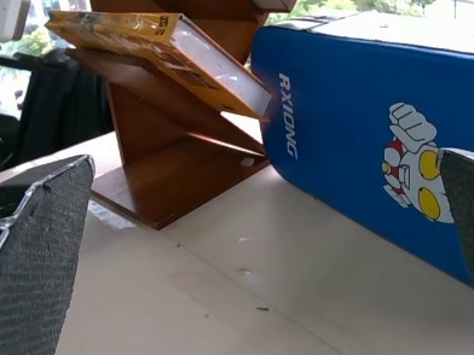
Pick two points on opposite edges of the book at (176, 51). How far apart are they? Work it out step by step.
Actual size ≈ 18.2 cm
Edge pixels: (90, 12), (270, 94)
Size in pixels = √((270 − 90)² + (94 − 12)²) = 198 px
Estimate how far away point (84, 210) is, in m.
0.098
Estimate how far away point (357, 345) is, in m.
0.318
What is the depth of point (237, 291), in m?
0.384
